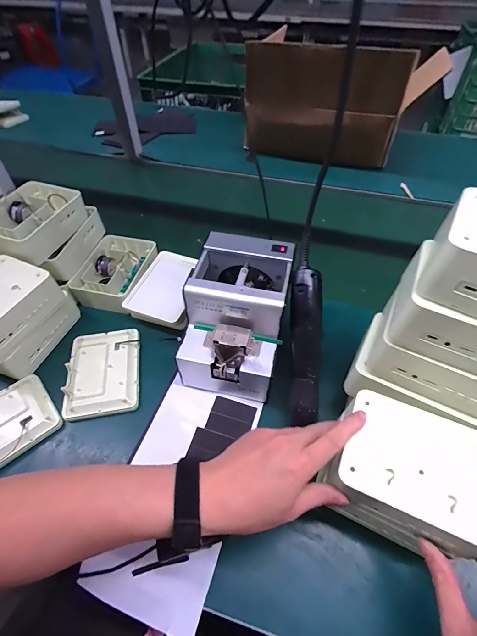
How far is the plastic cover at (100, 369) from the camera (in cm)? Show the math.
Edge pixels: (102, 333), (102, 416)
Actual size ≈ 12.4 cm
Size in the image = 416 - 333 = 83 px
Focal length ≈ 320 px
Depth = focal length * actual size / size in the image = 320 * 12.4 / 83 = 47.8 cm
